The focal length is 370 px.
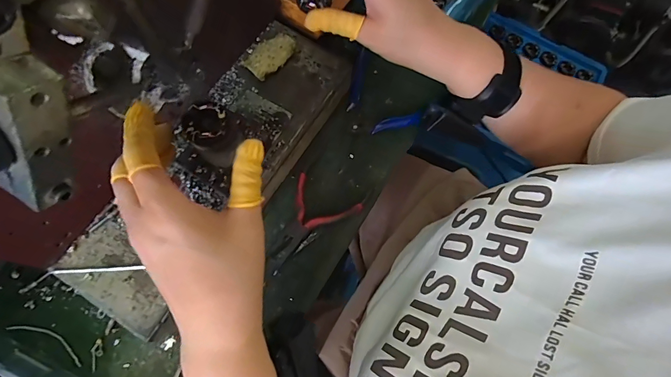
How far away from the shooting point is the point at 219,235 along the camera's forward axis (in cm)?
21.4

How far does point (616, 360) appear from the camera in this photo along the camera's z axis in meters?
0.174

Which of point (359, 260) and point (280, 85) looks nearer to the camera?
point (280, 85)

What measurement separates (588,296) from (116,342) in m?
0.363

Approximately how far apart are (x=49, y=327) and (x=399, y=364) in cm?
30.6

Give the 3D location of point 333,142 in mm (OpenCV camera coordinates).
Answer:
(-2, -47, 381)

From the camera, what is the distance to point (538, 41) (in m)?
0.744

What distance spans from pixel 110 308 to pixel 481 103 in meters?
0.359

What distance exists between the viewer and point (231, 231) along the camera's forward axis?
21.8 cm

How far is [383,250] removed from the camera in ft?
1.667

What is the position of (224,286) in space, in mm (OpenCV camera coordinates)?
(-63, 56, 209)

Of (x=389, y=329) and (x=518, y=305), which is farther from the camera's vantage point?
(x=389, y=329)

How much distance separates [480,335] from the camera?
231 millimetres

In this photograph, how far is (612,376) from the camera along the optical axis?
0.170m

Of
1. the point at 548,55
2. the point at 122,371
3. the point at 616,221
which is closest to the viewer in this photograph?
the point at 616,221

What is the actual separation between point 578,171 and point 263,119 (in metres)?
0.245

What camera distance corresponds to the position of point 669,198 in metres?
0.202

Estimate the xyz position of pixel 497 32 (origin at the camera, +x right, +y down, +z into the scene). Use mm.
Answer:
(333, -320, 758)

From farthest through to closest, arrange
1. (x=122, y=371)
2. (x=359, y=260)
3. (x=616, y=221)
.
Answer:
(x=359, y=260), (x=122, y=371), (x=616, y=221)

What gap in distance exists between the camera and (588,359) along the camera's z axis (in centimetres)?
18.1

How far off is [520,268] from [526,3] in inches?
33.16

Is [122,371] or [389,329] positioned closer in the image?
[389,329]

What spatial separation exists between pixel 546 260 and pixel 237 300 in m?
0.190
